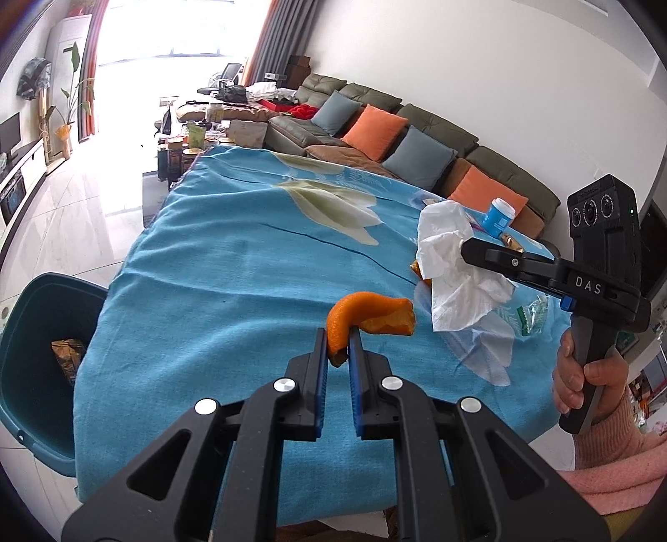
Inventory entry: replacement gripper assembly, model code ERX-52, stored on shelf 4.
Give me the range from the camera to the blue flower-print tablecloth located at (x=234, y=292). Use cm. 17.4
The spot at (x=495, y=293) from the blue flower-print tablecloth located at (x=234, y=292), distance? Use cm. 21.0
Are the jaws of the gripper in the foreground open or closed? The jaws are nearly closed, with a narrow gap between their tips.
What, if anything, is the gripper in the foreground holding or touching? A curled orange piece resembling peel
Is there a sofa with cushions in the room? Yes, there is a sofa with cushions in the room.
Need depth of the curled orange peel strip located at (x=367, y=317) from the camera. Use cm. 13.7
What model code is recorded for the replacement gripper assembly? ERX-52
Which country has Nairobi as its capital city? Kenya
